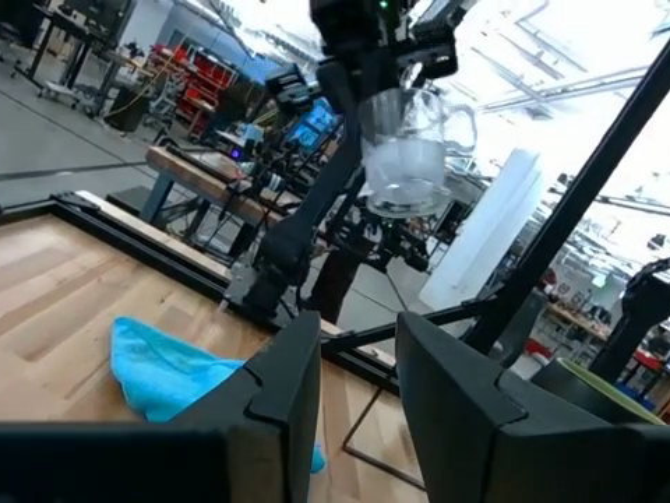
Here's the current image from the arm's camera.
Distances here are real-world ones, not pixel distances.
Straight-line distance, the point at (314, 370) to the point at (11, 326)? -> 47.6 cm
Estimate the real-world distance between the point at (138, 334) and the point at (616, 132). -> 73.1 cm
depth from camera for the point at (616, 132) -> 69.2 cm
